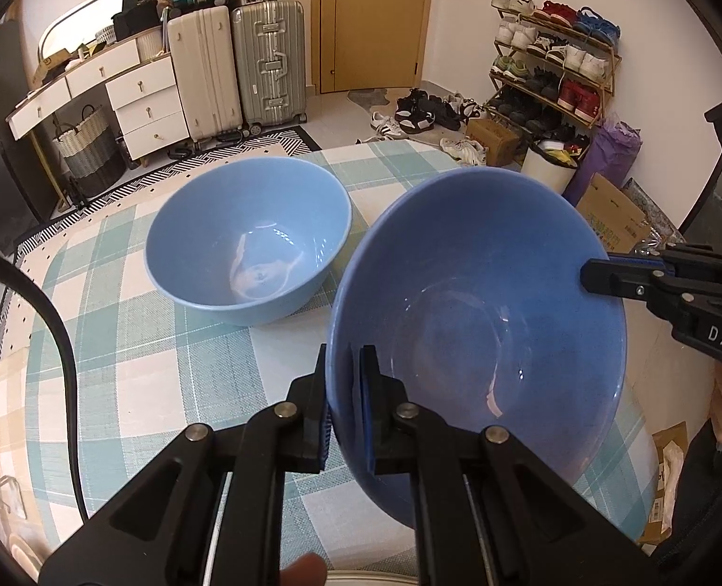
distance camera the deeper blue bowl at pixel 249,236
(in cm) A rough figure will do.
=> about 32 centimeters
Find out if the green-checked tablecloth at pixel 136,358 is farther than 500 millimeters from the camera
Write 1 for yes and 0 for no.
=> 0
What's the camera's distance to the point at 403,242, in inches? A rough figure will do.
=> about 6 inches
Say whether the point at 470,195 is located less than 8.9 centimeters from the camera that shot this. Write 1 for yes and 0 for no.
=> 0
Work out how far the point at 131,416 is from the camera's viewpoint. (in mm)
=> about 219 millimeters
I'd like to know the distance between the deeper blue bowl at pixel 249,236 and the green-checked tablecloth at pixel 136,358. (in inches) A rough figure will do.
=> about 8 inches
